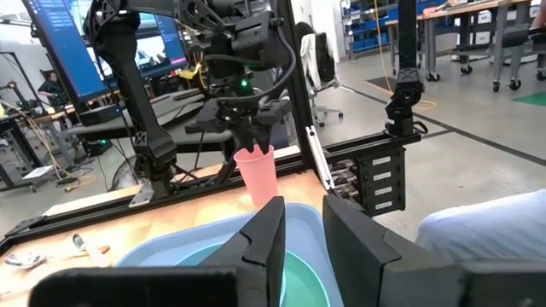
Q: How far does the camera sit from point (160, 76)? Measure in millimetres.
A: 1386 mm.
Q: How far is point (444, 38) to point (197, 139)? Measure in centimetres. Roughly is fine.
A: 535 cm.
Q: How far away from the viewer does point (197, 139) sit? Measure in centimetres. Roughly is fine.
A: 91 cm.
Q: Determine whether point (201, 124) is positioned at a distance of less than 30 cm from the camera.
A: No.
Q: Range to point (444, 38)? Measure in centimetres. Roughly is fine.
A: 473 cm.
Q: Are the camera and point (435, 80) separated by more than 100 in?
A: Yes.
